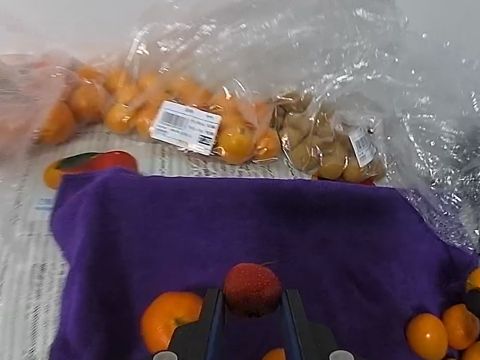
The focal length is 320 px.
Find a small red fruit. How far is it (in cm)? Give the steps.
Location: (251, 289)
Endpoints: (223, 290), (281, 290)
Size in pixels = 281 - 223 = 58 px
Real size ~ 2.2 cm
Depth = focal length * real size / size in pixels = 320 * 2.2 / 58 = 12.1 cm
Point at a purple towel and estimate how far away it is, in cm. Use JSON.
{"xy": [363, 259], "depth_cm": 25.4}
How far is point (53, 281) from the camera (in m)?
0.181
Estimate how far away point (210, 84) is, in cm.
27.4
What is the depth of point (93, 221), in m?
0.179
